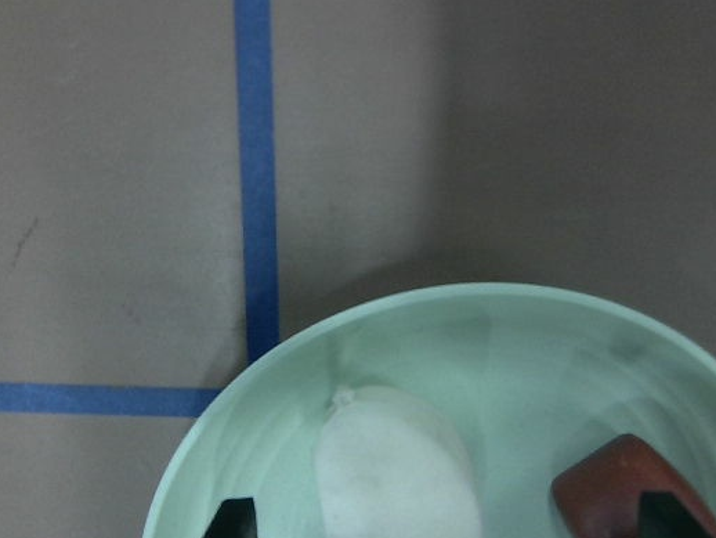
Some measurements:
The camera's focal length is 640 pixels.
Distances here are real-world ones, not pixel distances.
Between the spot at [132, 296] and the spot at [425, 264], the distance is 4 in.
Between the spot at [0, 329] and the spot at [278, 216], the distance is 4 in.
Between the spot at [629, 328] and the spot at [57, 345], the distance is 7 in.
Of the spot at [629, 328] and the spot at [57, 345], the one nearer the lens is the spot at [629, 328].
The range from the camera to the spot at [278, 216] is 8 in.
The depth of the spot at [425, 264] is 8 in.
Looking through the camera, the spot at [132, 296] is about 8 in away.
